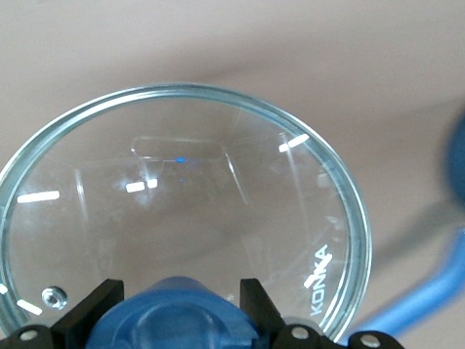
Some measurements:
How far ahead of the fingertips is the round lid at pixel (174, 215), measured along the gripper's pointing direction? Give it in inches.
Roughly 4.9 inches ahead of the tips.

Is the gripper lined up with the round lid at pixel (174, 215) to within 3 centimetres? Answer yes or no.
Yes.

